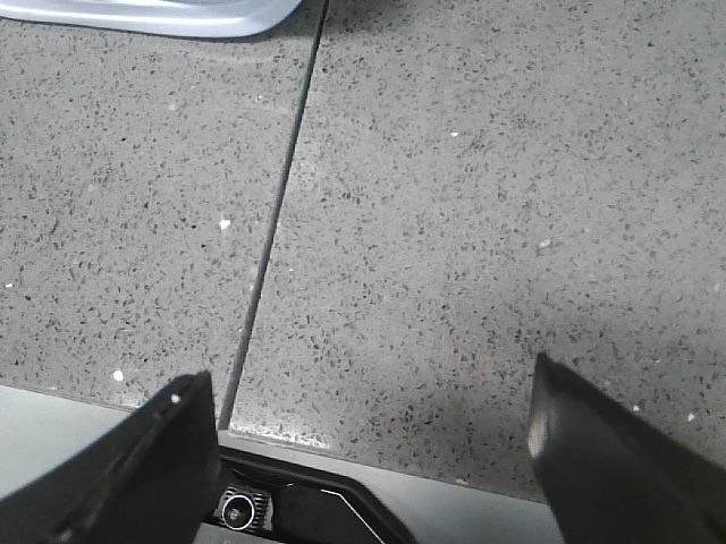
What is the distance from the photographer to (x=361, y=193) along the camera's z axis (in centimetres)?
25.3

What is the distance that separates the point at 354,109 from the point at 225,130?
0.063 metres

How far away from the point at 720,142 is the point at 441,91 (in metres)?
0.123

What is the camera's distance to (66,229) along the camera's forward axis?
26.3cm

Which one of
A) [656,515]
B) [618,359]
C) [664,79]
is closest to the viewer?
[656,515]

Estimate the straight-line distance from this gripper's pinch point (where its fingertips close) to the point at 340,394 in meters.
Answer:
0.117

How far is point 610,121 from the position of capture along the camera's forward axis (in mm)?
251

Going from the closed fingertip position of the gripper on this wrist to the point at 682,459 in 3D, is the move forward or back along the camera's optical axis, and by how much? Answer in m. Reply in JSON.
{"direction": "back", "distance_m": 0.040}

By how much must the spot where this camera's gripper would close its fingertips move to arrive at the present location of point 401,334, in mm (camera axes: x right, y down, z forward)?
(14, 0, 118)

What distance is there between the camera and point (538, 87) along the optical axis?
0.849 feet

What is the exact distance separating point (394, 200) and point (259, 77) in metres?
0.093

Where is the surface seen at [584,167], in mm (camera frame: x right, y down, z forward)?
(99, -40, 247)

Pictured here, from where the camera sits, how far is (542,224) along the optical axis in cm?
24.1

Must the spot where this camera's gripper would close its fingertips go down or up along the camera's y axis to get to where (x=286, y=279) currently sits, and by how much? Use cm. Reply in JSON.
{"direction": "up", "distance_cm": 2.3}

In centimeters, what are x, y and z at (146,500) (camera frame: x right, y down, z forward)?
(-3.2, 3.6, 8.5)

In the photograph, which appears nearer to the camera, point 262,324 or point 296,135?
point 262,324

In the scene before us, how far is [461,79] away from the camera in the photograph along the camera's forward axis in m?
0.263

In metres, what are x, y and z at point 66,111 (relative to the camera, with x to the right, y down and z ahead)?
(-0.146, -0.074, 0.281)

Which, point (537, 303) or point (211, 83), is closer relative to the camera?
point (537, 303)

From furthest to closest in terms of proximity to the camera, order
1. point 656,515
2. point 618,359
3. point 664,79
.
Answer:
point 664,79 → point 618,359 → point 656,515

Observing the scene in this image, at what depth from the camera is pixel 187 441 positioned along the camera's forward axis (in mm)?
100

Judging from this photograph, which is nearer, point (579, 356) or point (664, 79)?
point (579, 356)

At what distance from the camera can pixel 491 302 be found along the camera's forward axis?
234mm

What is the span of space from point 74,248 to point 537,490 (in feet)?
0.736

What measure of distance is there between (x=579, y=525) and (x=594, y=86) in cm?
21.5

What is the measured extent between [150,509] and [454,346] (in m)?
0.161

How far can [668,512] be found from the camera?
0.067 metres
